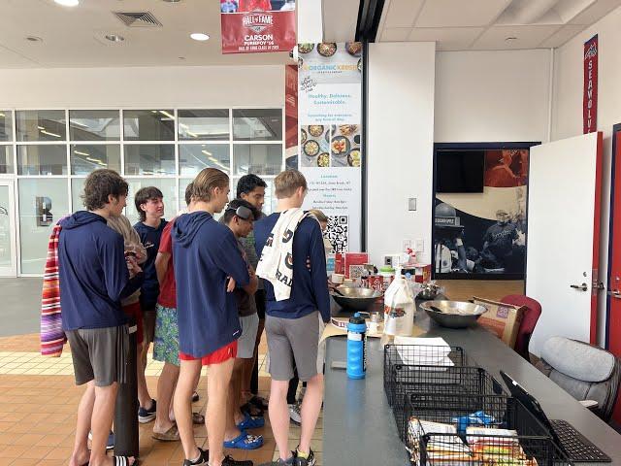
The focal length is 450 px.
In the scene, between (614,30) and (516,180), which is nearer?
(614,30)

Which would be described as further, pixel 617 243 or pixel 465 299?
pixel 465 299

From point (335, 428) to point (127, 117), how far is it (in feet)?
25.0

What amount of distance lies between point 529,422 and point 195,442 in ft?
6.70

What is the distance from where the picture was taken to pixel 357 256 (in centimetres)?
382

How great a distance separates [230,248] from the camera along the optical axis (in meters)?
2.19

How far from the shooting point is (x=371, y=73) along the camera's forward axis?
14.3 feet

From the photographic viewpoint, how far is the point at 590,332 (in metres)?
3.53

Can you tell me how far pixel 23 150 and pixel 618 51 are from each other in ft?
29.0

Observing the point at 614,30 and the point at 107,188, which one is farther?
the point at 614,30

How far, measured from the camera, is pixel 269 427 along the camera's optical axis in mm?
3059

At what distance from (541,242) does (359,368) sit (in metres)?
3.23

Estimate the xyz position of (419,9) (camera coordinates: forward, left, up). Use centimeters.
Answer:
(351, -86, 176)

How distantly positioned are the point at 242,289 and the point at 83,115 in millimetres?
6663

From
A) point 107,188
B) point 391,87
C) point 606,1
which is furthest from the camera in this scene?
point 391,87

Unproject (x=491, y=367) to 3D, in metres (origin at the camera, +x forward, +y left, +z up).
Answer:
(1.91, -0.77, -0.58)

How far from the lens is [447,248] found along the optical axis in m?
9.23

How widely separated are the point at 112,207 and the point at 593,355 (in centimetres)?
250

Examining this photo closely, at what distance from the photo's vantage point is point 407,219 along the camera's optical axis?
444cm

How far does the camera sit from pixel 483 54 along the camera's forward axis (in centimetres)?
452

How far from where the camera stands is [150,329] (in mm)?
3129

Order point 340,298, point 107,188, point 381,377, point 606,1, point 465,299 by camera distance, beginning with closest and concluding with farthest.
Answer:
point 381,377 → point 107,188 → point 340,298 → point 606,1 → point 465,299

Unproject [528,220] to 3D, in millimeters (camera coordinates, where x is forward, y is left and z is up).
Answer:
(4570, -2231, 124)
